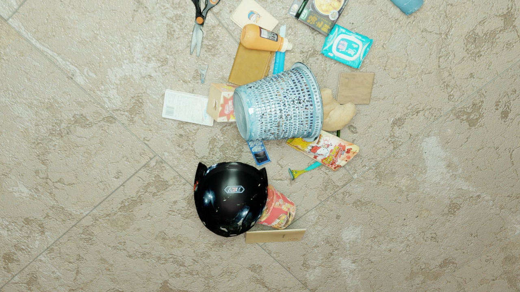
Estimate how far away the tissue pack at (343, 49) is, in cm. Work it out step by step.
Edges: (325, 37), (366, 54)
Physical size across the view ≈ 12.9 cm
Apparent size = √((366 - 325)² + (54 - 37)²) = 44 px
Focal length ≈ 370 px
Depth = focal length · physical size / apparent size = 370 · 12.9 / 44 = 108.5 cm
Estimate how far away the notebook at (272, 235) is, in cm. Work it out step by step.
Edges: (245, 237), (303, 234)
Physical size across the view ≈ 20.9 cm
Apparent size = √((303 - 245)² + (237 - 234)²) = 58 px
Depth = focal length · physical size / apparent size = 370 · 20.9 / 58 = 133.3 cm
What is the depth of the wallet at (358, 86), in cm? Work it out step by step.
Edges: (337, 88), (372, 88)
Physical size across the view ≈ 10.6 cm
Apparent size = 372 - 337 = 35 px
Depth = focal length · physical size / apparent size = 370 · 10.6 / 35 = 112.1 cm
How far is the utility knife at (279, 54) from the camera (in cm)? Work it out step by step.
Edges: (284, 24), (278, 73)
Physical size across the view ≈ 14.6 cm
Apparent size = √((284 - 278)² + (73 - 24)²) = 49 px
Depth = focal length · physical size / apparent size = 370 · 14.6 / 49 = 110.2 cm
